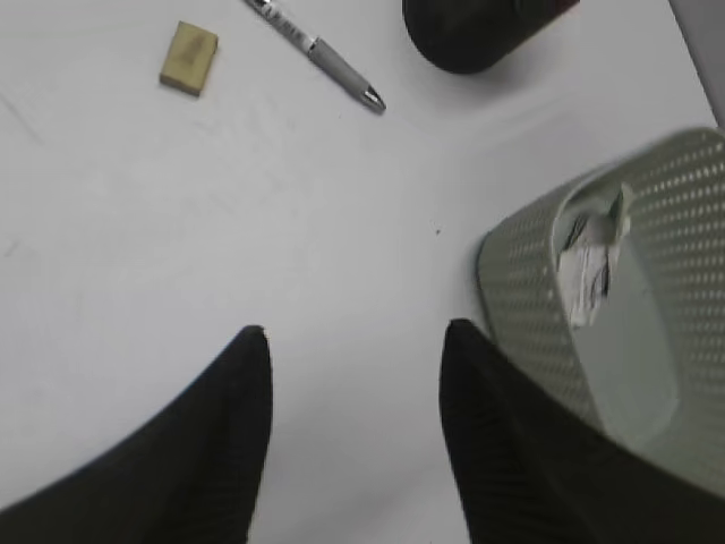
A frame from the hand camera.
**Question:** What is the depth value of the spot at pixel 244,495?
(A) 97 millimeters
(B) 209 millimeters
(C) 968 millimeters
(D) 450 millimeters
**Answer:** A

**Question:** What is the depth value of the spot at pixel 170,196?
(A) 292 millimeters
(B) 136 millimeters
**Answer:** A

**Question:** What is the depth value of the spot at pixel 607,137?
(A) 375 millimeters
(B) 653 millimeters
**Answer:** A

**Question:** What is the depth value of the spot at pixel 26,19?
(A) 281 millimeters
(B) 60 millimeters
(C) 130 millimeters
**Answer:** A

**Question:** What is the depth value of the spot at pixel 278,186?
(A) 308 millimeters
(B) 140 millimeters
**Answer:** A

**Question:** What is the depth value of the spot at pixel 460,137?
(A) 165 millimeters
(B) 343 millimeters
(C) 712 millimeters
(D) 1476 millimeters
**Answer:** B

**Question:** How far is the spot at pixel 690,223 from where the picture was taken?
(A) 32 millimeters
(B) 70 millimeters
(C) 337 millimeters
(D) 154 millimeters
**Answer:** C

